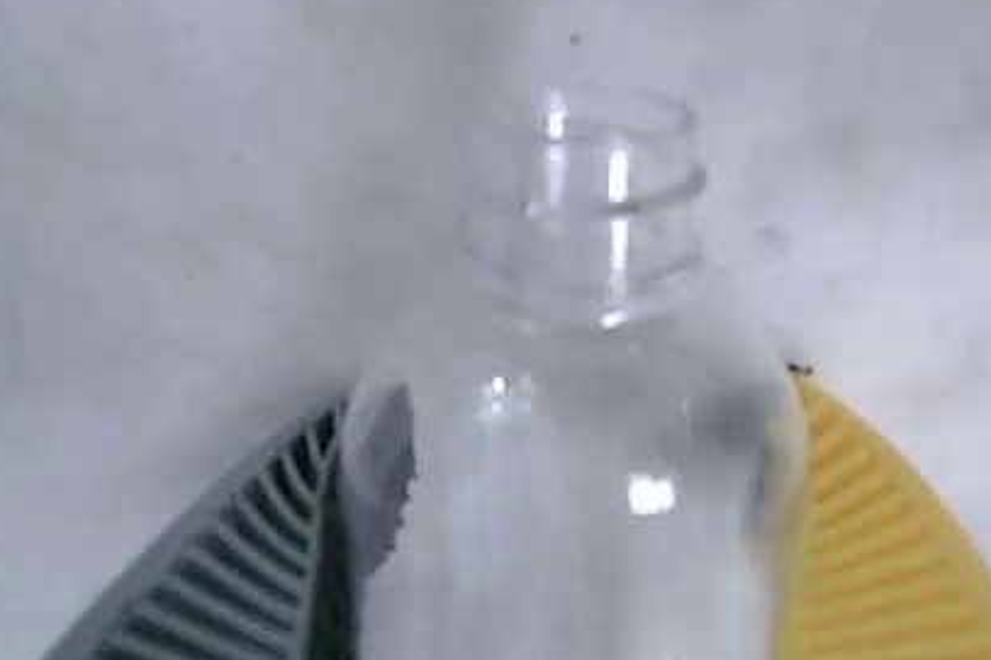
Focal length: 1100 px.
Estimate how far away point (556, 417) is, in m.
0.132
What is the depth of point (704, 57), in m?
0.111
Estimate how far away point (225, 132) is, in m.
0.115
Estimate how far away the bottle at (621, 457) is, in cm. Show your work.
Actual size: about 5.6 cm
Endpoints: (342, 457), (802, 457)
Size in pixels = 802 - 342 = 460 px
Depth = focal length * actual size / size in pixels = 1100 * 5.6 / 460 = 13.4 cm
